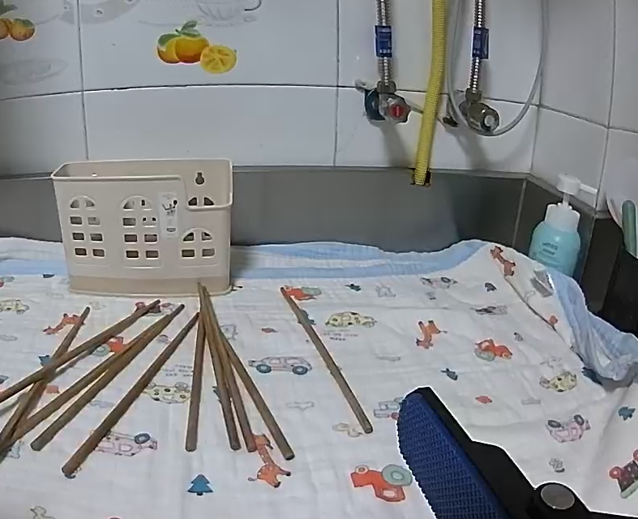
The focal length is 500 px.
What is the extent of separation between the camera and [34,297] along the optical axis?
50.9 cm

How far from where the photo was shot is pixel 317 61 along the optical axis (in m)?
0.612

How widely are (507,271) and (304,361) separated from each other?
0.319m

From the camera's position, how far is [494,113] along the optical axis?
600mm

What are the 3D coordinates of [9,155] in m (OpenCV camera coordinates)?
(-0.411, -0.144, 0.568)

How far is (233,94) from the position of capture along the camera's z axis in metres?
0.607

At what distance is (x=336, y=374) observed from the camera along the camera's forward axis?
0.444 metres

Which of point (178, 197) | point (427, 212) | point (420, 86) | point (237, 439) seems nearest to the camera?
point (237, 439)

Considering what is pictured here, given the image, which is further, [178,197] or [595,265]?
[595,265]

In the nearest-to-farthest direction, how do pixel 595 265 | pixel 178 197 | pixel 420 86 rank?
pixel 178 197 < pixel 595 265 < pixel 420 86

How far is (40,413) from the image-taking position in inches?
13.51

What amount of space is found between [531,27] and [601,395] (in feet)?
1.672

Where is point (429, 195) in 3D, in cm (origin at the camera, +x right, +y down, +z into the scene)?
(15.9, -8.8, 69.7)

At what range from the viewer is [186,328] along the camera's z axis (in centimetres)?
48.2

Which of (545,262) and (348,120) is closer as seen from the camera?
(545,262)

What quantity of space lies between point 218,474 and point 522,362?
1.064 ft

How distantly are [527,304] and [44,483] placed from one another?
1.804ft

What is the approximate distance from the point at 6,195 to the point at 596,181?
784mm

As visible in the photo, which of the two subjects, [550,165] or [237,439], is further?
[550,165]

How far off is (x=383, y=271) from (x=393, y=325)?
0.129 metres

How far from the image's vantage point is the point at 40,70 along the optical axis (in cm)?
53.3

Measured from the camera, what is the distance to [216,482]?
1.049 ft

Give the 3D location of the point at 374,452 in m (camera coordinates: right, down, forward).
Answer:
(0.048, 0.145, 0.362)
